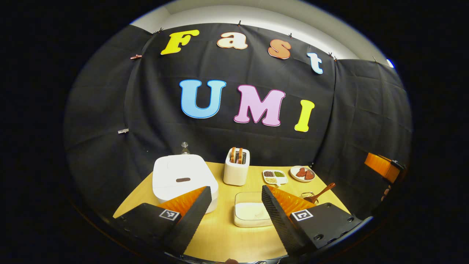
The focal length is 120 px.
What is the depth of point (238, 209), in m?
0.410
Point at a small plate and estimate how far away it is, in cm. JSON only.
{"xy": [302, 173], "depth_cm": 70.4}
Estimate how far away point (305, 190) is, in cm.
55.0
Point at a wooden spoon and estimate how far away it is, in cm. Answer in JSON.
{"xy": [322, 192], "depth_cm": 34.5}
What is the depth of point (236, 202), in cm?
45.5
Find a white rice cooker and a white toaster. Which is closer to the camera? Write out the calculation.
White rice cooker: pixel (181, 178), depth ≈ 37.6 cm
White toaster: pixel (237, 167), depth ≈ 55.6 cm
Depths: 37.6 < 55.6
Closer to the camera: white rice cooker
